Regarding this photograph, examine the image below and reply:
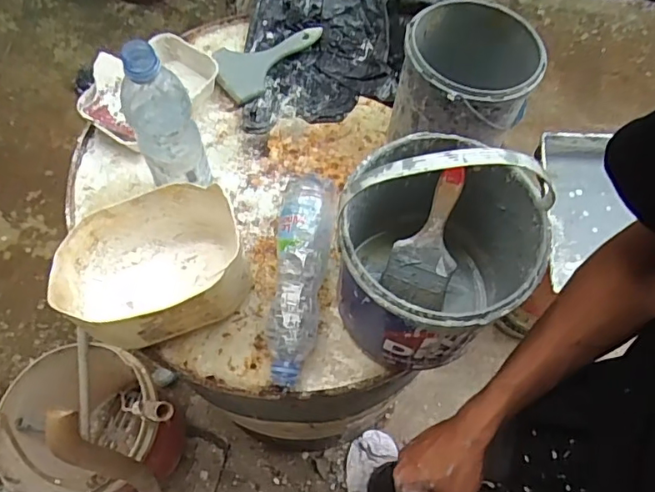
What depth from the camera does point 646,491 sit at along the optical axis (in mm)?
432

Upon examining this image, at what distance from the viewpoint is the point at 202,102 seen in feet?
2.427

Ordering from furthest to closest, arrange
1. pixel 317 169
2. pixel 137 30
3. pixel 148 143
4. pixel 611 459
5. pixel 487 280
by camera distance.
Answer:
1. pixel 137 30
2. pixel 317 169
3. pixel 487 280
4. pixel 148 143
5. pixel 611 459

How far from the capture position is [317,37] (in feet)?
2.649

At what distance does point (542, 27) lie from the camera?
86.09 inches

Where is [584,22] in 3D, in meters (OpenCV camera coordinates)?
(1.063, -0.921, 2.209)

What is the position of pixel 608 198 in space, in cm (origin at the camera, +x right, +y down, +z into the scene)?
(63.5, -10.6, 120.7)

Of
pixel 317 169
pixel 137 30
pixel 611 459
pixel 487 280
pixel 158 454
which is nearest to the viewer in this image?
pixel 611 459

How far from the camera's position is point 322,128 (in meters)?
0.739

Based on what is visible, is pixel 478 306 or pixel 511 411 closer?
pixel 511 411

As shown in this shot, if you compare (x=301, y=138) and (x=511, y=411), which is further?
(x=301, y=138)

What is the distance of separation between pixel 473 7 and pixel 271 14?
0.331 metres

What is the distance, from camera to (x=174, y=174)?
1.949ft

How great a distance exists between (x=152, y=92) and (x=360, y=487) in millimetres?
1184

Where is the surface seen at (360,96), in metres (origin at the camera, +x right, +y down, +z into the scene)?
(0.048, -0.217, 0.774)

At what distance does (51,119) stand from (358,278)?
1.838 m

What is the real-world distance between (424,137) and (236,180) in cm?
28.8

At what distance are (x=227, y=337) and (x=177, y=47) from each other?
0.429 metres

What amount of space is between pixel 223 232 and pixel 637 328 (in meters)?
0.453

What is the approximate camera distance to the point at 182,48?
76.5cm

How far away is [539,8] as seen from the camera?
7.396 feet

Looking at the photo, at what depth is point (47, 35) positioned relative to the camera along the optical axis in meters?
2.081
